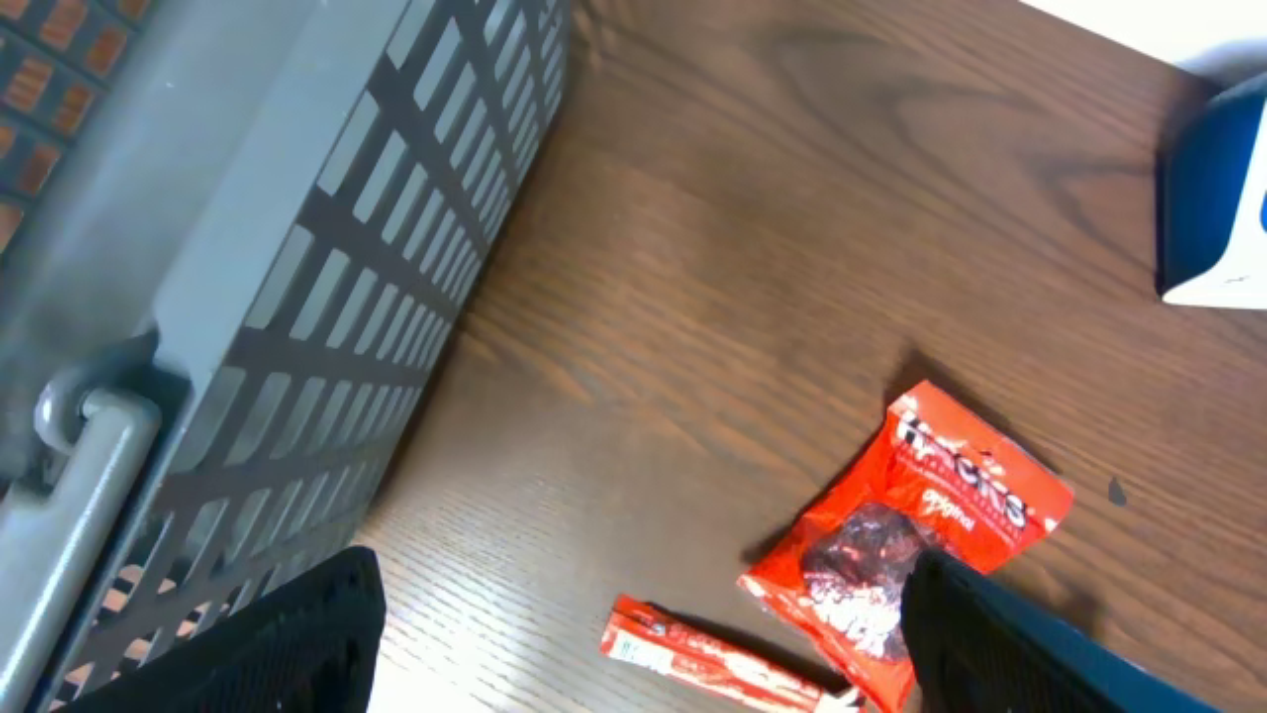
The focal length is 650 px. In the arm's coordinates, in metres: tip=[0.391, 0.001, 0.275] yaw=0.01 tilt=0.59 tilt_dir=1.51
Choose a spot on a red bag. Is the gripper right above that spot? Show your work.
Red bag: pixel (943, 488)
Where the gripper would land: (612, 480)
Offset right in the picture ≈ 0.180 m
Offset up in the picture ≈ -0.003 m
Picture right, in the arm's axes = (cos(yaw), sin(yaw)) = (cos(0.01), sin(0.01)) = (1.000, 0.010)
Picture up, in the arm's axes = (-sin(yaw), cos(yaw)) = (-0.010, 1.000)
Move = offset right · picture right + offset up · picture up = 0.180 · (1.000, 0.010) + (-0.003) · (-0.010, 1.000) = (0.180, -0.001) m
Target = tip + move = (0.391, 0.001) + (0.180, -0.001) = (0.571, 0.000) m
Length of the move = √(0.180² + (-0.001)²) = 0.180 m
Lined up (within 0.02 m)? 0.180 ≥ 0.02, so no
